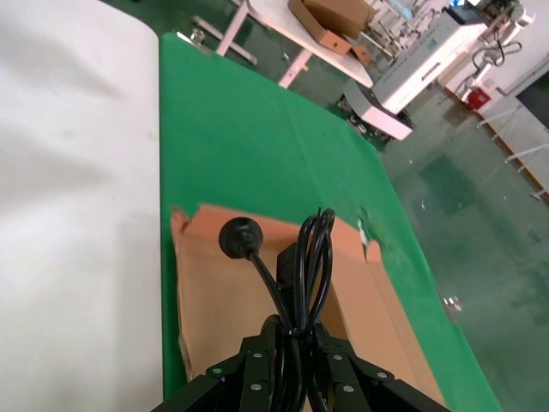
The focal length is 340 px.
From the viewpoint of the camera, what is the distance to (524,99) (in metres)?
5.770

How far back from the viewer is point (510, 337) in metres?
2.629

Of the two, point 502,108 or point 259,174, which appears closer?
point 259,174

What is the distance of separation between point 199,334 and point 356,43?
4.464 ft

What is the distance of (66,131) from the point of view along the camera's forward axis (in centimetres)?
38.5

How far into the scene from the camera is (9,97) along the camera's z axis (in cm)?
36.5

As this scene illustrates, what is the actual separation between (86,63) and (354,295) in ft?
1.650

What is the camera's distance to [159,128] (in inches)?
19.07

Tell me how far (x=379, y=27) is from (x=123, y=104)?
5.670 m

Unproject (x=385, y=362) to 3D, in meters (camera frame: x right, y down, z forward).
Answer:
(0.148, 0.210, 0.453)

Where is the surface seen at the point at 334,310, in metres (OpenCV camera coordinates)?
(0.071, 0.125, 0.412)

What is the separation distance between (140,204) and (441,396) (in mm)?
507

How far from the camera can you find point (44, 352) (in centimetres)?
25.7

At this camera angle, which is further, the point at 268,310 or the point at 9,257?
the point at 268,310

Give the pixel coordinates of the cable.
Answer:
[301, 284]

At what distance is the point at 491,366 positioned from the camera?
88.27 inches

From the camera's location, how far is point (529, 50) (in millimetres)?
5581

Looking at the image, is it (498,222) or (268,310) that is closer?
(268,310)
